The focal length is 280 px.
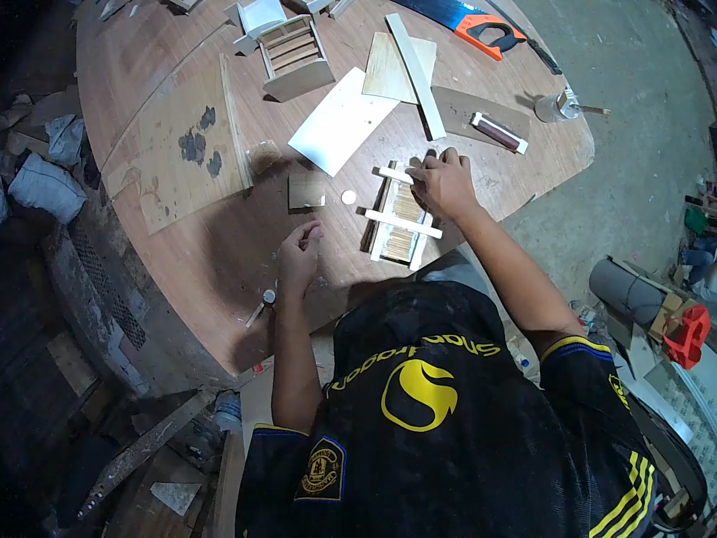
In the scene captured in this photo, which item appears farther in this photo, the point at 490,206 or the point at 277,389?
the point at 490,206

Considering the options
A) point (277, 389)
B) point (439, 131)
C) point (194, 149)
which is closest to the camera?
point (277, 389)

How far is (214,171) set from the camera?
542 millimetres

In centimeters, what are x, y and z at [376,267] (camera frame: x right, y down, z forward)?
(4.0, -0.2, 60.6)

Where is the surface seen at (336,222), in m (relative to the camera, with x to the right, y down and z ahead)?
(-0.047, -0.097, 0.576)

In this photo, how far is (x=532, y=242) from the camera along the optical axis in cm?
131.9

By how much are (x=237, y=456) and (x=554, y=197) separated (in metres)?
2.879

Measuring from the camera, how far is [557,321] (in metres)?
0.288

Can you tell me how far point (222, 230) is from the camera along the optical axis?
1.960ft

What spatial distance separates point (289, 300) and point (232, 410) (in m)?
1.619

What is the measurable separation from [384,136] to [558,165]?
42.4 centimetres

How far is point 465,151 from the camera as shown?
0.513 meters

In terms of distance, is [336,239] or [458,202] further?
[336,239]

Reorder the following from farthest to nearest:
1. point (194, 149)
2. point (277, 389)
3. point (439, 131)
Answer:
1. point (194, 149)
2. point (439, 131)
3. point (277, 389)

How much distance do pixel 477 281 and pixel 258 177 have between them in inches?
21.79

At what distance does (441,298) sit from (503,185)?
29.9 cm

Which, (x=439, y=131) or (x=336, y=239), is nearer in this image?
(x=439, y=131)

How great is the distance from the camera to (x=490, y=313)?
0.527m

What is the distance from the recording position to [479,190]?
1.765 ft

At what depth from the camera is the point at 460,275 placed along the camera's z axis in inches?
24.58

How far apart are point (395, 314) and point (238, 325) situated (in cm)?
44.8

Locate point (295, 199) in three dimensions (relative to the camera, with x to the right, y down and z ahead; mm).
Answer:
(-134, -146, 561)

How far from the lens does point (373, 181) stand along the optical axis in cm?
54.5
